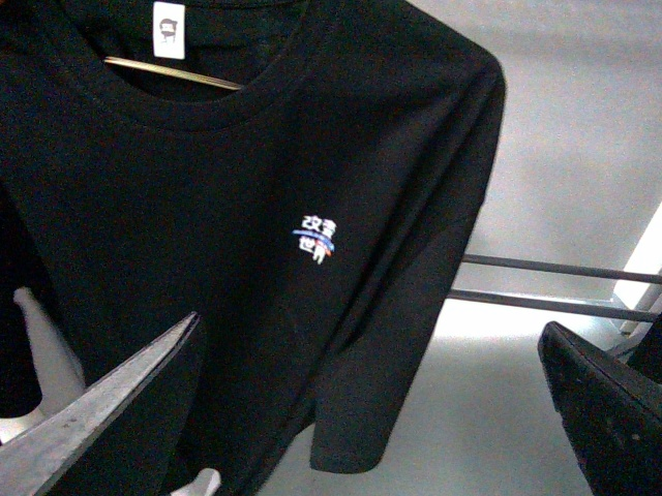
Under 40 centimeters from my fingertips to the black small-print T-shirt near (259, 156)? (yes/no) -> Yes.
